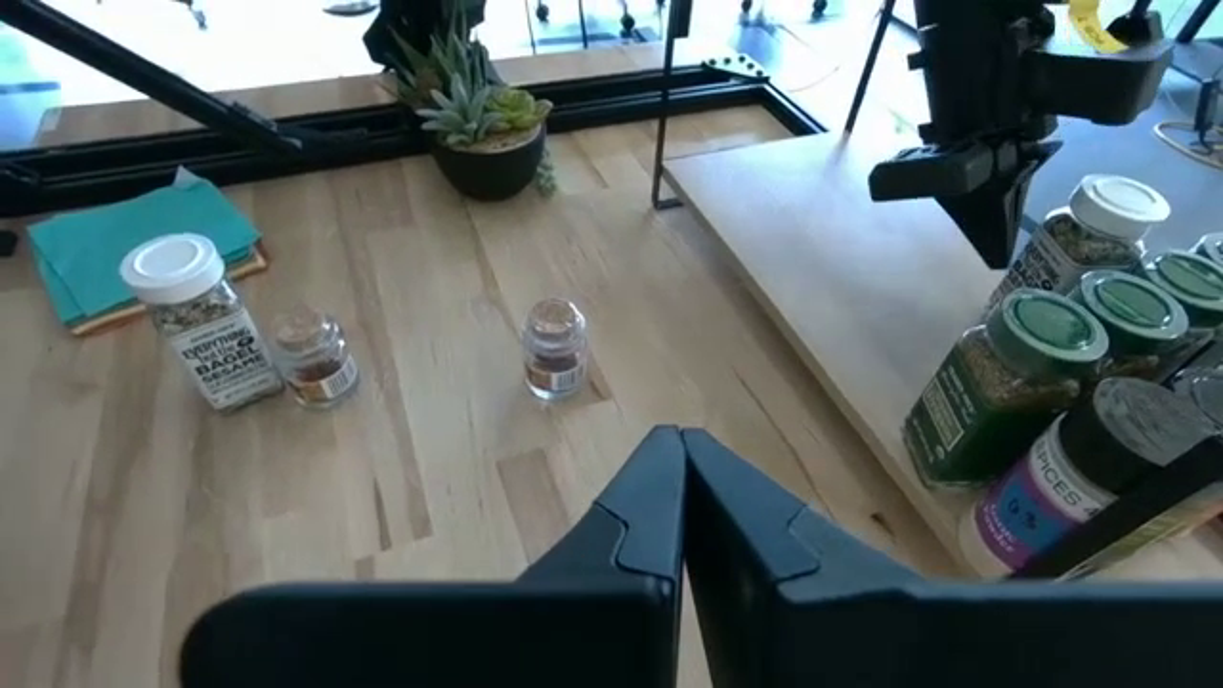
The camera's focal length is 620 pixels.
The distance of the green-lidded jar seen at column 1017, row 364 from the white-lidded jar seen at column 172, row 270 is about 41.1 cm.
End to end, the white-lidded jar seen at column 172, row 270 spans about 10.8 cm.
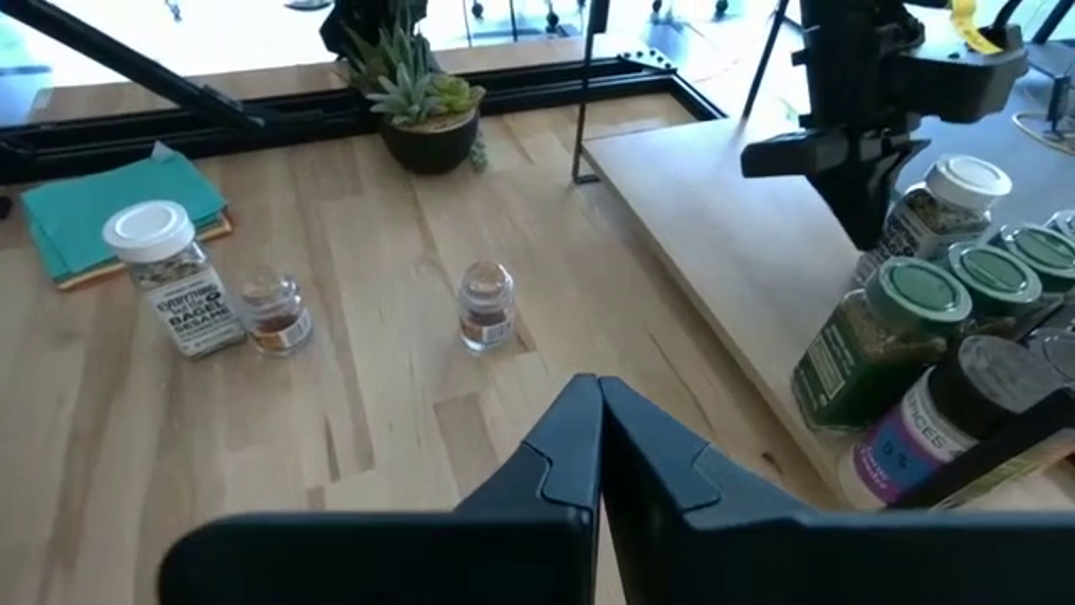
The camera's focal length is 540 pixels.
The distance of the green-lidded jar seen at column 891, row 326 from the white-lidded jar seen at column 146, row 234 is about 41.1 cm.
